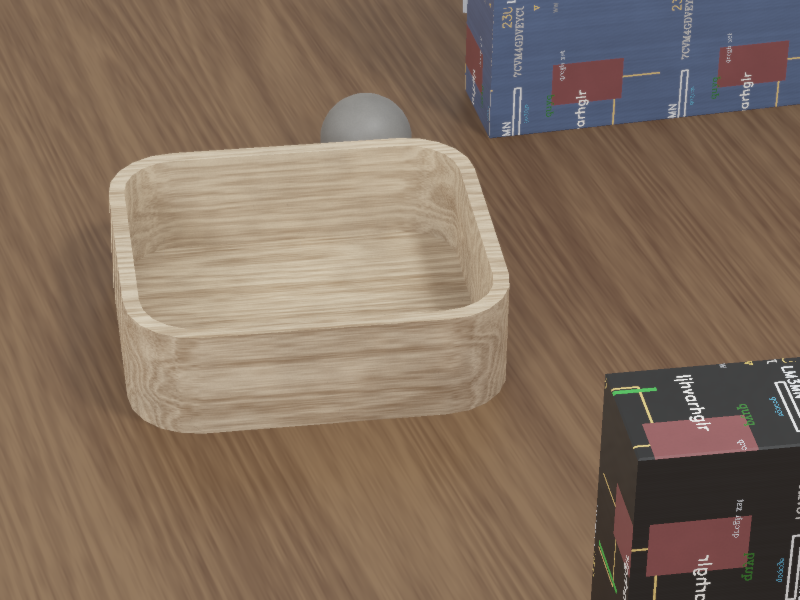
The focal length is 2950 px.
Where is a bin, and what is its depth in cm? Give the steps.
Position in the image: (306, 267)
Edge pixels: (115, 298), (507, 271)
Apparent size = √((507 − 115)² + (298 − 271)²) = 393 px
Physical size ≈ 19.5 cm
Depth = focal length × physical size / apparent size = 2950 × 19.5 / 393 = 146.4 cm
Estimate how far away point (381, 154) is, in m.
1.565
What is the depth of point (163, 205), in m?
1.561
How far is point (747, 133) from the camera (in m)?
1.690
